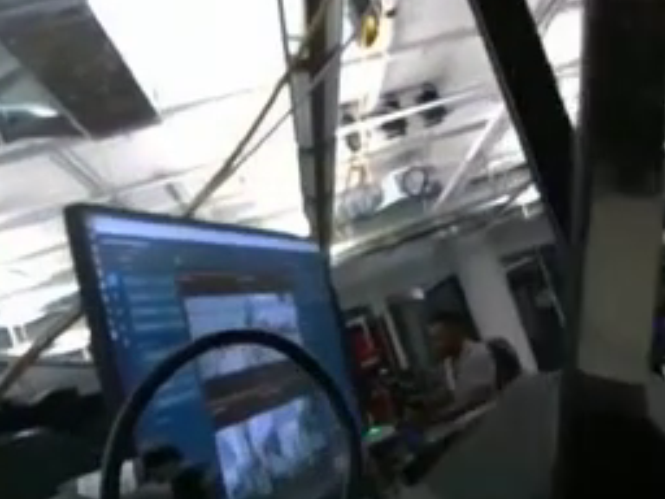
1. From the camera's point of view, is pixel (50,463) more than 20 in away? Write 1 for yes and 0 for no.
1
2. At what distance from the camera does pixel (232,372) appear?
~1.076 m
